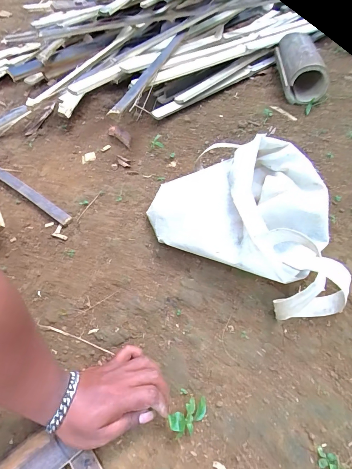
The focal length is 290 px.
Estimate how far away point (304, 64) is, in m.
0.784
